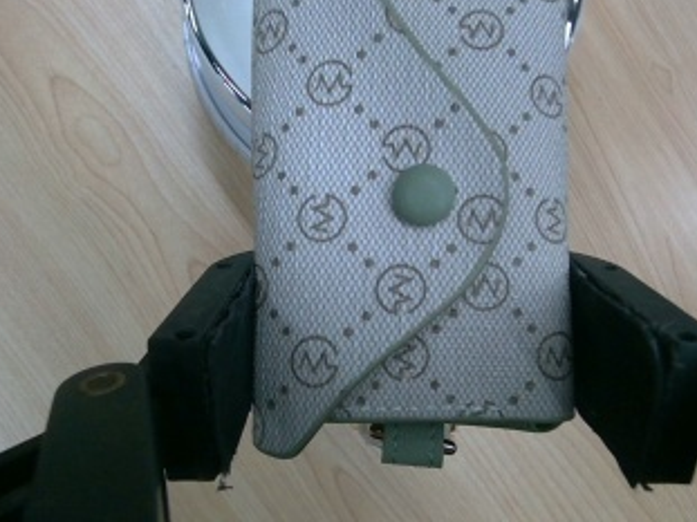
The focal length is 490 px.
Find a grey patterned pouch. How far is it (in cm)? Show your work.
Pixel: (409, 72)
Endpoints: (259, 220), (566, 218)
Size in pixels = sqrt((566 - 259)^2 + (220 - 218)^2) = 307 px
Physical size ≈ 5.4 cm
Distance = focal length * physical size / size in pixels = 490 * 5.4 / 307 = 8.6 cm
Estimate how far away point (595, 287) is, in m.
0.082
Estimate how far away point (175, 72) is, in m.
0.220
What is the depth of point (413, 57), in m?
0.084
